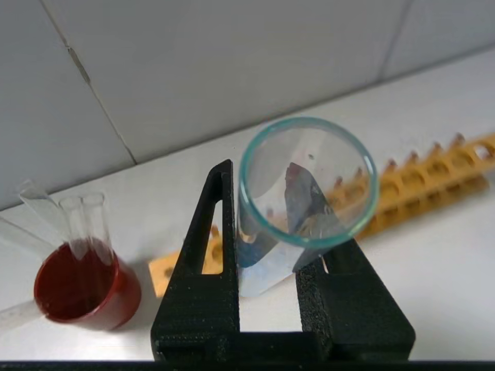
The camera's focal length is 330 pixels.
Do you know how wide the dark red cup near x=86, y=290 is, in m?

0.074 m

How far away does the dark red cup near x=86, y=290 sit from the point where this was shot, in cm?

36.6 cm

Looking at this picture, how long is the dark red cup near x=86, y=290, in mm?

109 mm

